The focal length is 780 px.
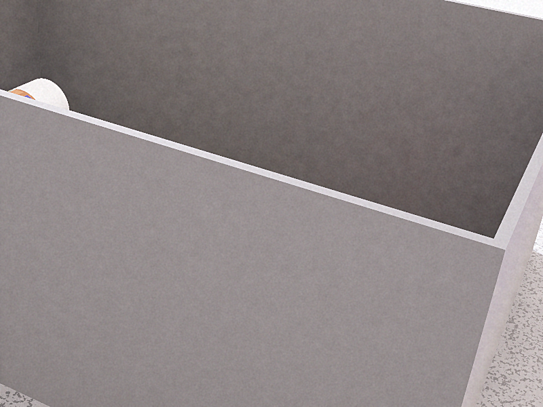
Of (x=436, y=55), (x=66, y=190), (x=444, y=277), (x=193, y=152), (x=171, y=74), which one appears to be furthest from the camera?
(x=171, y=74)

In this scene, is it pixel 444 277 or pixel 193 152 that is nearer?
pixel 444 277

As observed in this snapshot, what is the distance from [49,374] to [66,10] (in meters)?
0.502

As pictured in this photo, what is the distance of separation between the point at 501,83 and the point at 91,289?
0.424 meters

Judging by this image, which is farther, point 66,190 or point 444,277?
point 66,190

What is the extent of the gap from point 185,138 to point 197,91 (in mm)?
62

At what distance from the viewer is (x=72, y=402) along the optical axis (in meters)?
0.513

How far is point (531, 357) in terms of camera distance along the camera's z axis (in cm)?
61.7

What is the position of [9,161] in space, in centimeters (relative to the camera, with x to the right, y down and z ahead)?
(-14.8, -2.4, 44.3)

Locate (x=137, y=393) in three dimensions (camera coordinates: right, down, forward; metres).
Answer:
(-0.082, 0.117, 0.480)

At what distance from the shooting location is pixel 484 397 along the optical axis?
57.2 cm

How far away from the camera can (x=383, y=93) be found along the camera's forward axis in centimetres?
75.3

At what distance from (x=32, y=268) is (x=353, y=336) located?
20.7 centimetres

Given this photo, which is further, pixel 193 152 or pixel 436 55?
pixel 436 55

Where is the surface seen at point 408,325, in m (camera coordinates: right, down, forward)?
(0.065, 0.058, 0.369)

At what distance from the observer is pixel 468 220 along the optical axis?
77.0 centimetres

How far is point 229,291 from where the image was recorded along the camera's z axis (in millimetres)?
411

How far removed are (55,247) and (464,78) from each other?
420 millimetres

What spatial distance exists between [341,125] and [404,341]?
1.439 feet

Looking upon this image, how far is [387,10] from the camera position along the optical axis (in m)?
0.717

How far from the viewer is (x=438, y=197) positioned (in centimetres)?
77.3

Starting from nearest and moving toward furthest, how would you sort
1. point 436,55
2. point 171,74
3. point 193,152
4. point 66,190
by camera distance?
point 193,152, point 66,190, point 436,55, point 171,74

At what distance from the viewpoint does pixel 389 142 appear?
0.772 meters
